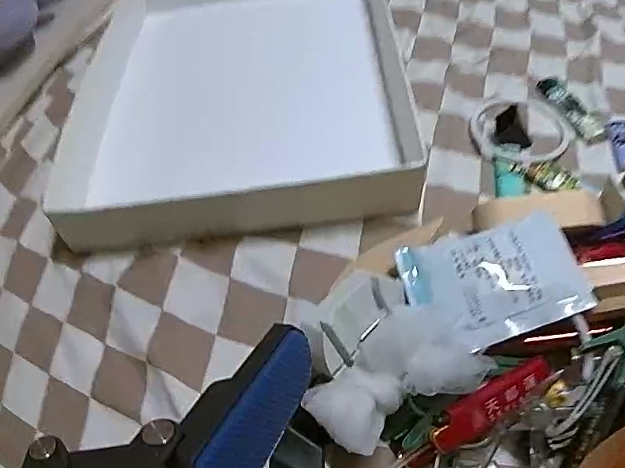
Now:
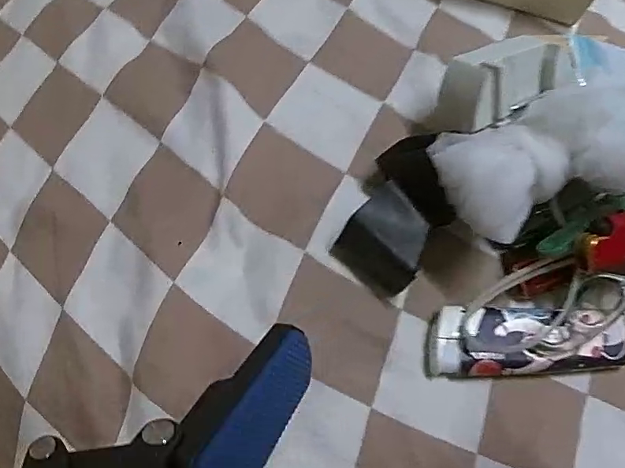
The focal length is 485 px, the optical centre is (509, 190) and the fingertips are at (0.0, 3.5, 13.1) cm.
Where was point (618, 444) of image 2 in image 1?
out of view
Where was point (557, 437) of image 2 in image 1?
out of view
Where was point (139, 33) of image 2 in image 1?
[96, 340]
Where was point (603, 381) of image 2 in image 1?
out of view
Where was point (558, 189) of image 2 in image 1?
[400, 401]
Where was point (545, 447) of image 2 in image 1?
out of view
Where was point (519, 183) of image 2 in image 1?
[364, 413]
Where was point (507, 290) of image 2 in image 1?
out of view
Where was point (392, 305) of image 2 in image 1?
out of view
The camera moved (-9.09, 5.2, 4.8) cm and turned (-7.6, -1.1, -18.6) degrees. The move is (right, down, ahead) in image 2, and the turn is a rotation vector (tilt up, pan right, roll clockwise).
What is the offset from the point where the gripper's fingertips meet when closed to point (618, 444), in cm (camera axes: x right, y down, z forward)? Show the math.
In image 1: out of view, so can't triangulate
Depth ≈ 17.3 cm
Right of the camera ≈ 4.4 cm
Down from the camera ≈ 10.3 cm
Offset = (right, down, depth) − fingertips = (4.4, 10.3, 17.3) − (0.0, 3.5, 13.1) = (4.4, 6.8, 4.2) cm
Between the fingers? no
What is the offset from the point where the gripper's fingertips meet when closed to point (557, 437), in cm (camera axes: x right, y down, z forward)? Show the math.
In image 1: out of view, so can't triangulate
Depth ≈ 16.6 cm
Right of the camera ≈ 1.8 cm
Down from the camera ≈ 9.4 cm
Offset = (right, down, depth) − fingertips = (1.8, 9.4, 16.6) − (0.0, 3.5, 13.1) = (1.8, 5.9, 3.5) cm
Between the fingers? no
